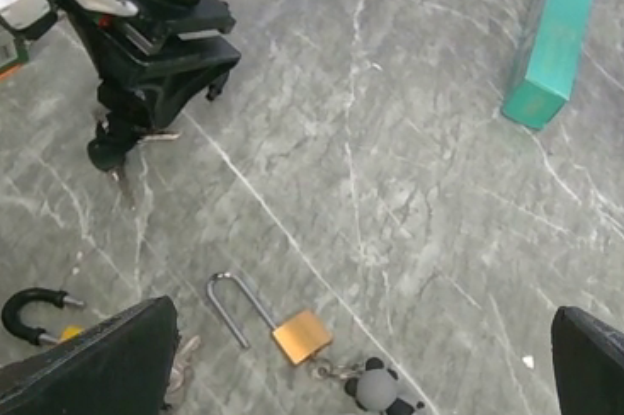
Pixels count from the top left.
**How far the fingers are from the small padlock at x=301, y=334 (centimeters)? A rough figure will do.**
approx. 28 centimeters

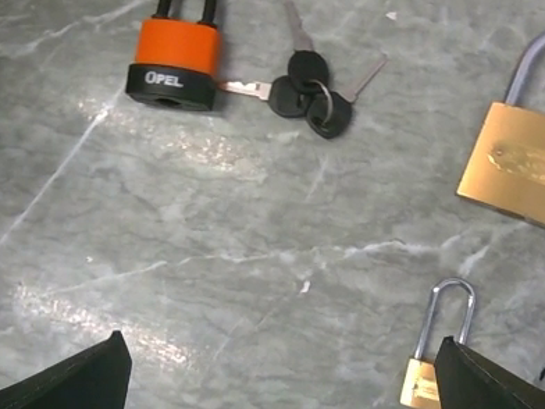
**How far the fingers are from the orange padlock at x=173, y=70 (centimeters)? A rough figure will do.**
approx. 20 centimeters

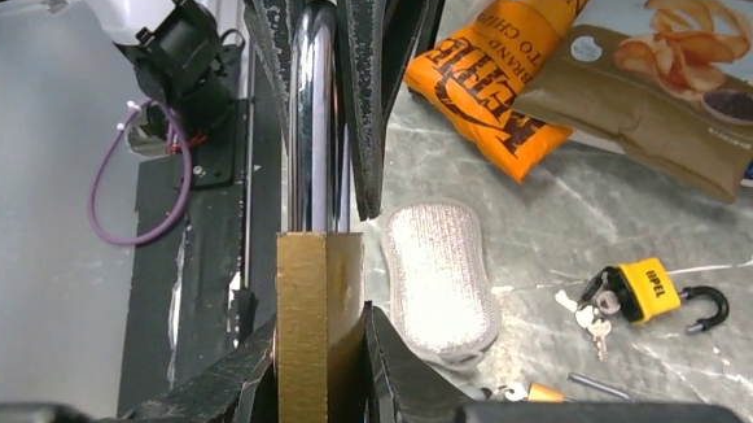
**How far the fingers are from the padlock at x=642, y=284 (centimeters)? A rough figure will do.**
approx. 35 centimeters

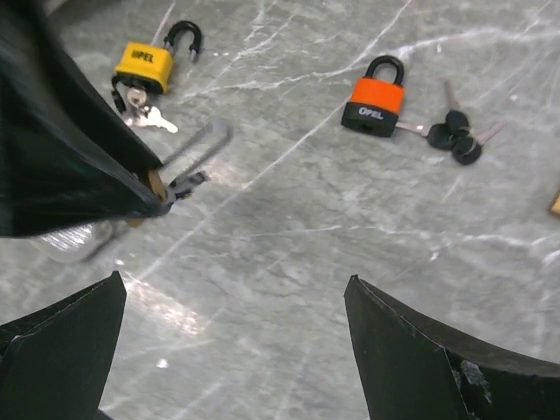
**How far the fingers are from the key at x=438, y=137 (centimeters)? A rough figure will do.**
approx. 28 centimeters

